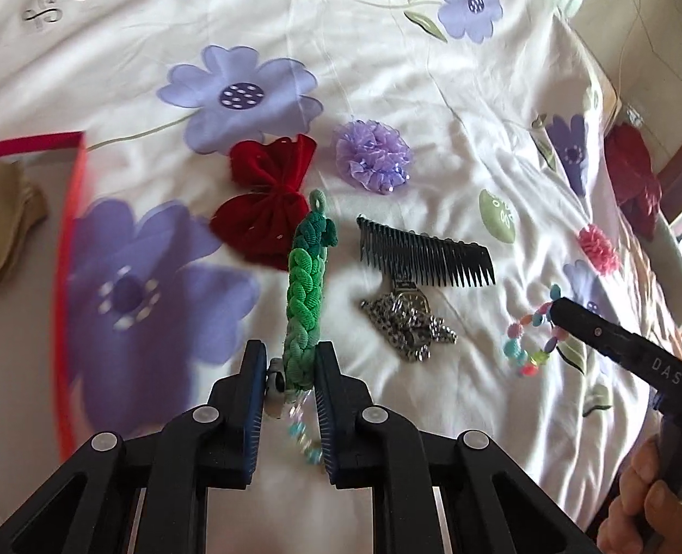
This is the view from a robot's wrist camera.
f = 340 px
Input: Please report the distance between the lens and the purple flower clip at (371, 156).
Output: approximately 27.3 centimetres
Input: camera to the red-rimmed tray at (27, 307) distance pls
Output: approximately 12.7 centimetres
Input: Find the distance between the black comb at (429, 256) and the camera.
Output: approximately 27.2 centimetres
